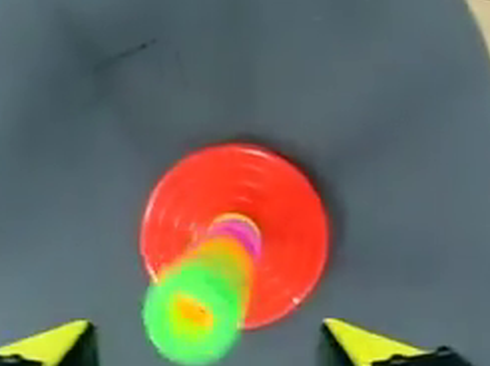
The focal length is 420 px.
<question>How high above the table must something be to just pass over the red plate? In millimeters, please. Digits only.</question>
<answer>23</answer>
